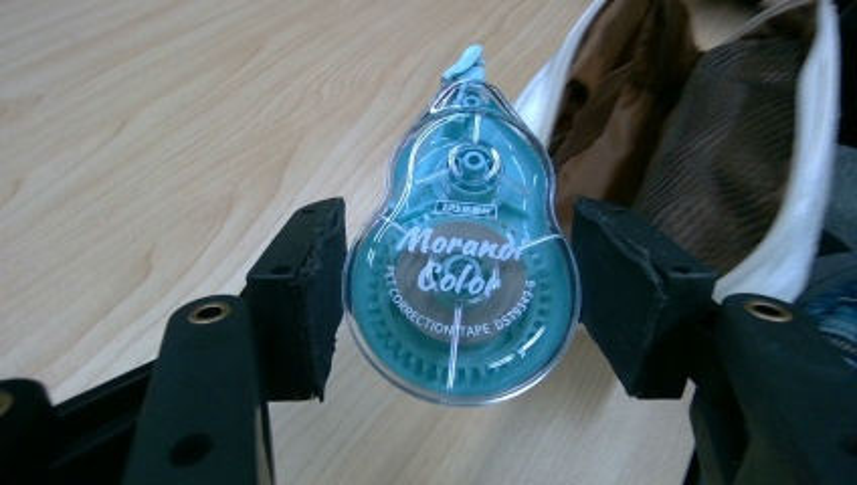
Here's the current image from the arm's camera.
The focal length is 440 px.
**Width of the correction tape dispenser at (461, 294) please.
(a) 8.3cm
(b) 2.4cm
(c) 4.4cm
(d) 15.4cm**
c

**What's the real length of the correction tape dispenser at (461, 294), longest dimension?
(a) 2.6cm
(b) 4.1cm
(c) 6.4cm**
c

